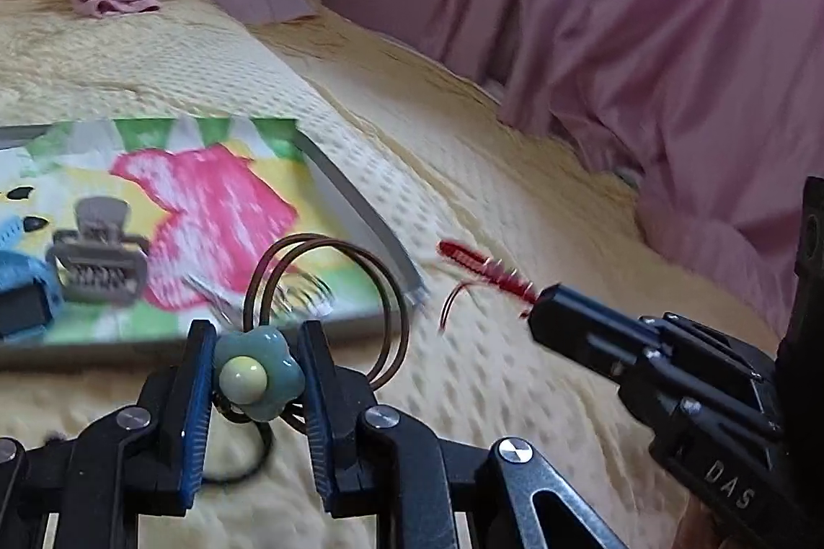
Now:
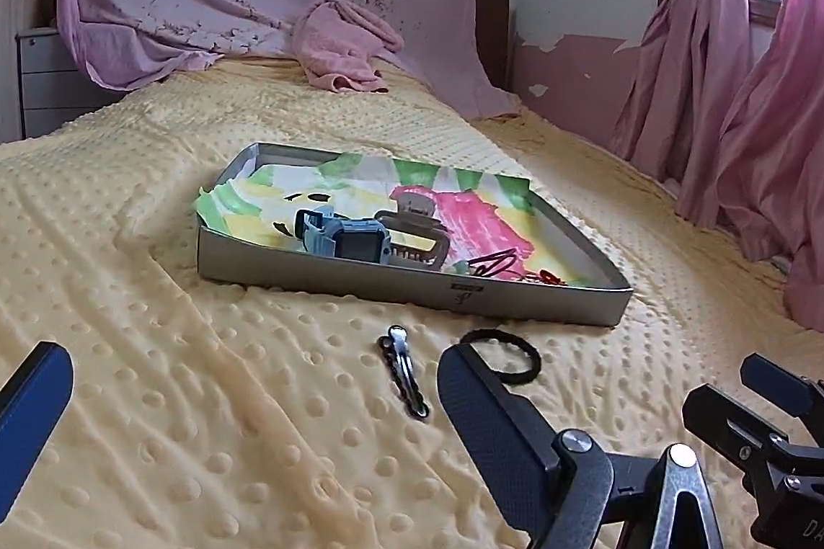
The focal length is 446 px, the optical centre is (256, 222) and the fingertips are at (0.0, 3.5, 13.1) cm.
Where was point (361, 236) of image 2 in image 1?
[13, 293]
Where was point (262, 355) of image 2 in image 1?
out of view
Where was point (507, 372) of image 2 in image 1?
[220, 473]
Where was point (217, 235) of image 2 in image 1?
out of view
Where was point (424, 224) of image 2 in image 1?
[112, 246]
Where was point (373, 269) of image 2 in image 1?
[18, 349]
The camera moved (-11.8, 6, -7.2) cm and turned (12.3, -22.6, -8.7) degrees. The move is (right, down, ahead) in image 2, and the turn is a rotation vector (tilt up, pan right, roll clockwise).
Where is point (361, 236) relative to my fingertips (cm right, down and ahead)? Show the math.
Match in image 1: (13, 293)
Lens distortion: too large to triangulate
Estimated depth ~ 29.9 cm
Right of the camera ~ 7.2 cm
Down from the camera ~ 1.0 cm
Offset = (right, down, depth) - fingertips = (7.2, 1.0, 29.9) - (0.0, 3.5, 13.1) = (7.2, -2.5, 16.8) cm
Between the fingers? no
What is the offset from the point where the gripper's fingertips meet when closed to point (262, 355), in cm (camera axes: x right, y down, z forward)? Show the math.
Match in image 1: out of view, so can't triangulate
Estimated depth ~ 22.0 cm
Right of the camera ~ 0.3 cm
Down from the camera ~ 6.8 cm
Offset = (right, down, depth) - fingertips = (0.3, 6.8, 22.0) - (0.0, 3.5, 13.1) = (0.3, 3.3, 8.9) cm
Between the fingers? no
